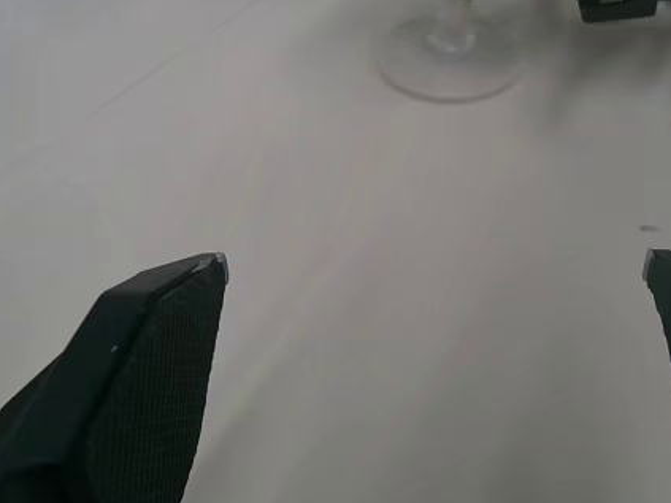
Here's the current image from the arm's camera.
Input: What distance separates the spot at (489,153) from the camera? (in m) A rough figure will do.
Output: Maybe 0.25 m.
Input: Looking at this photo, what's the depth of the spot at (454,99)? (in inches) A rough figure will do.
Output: I'd estimate 11 in.
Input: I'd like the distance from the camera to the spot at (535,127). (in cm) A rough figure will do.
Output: Roughly 25 cm from the viewpoint.
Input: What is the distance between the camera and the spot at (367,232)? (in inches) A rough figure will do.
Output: It's about 9 in away.
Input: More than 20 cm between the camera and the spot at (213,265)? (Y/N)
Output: N
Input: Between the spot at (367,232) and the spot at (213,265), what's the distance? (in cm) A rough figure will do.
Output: Roughly 13 cm.
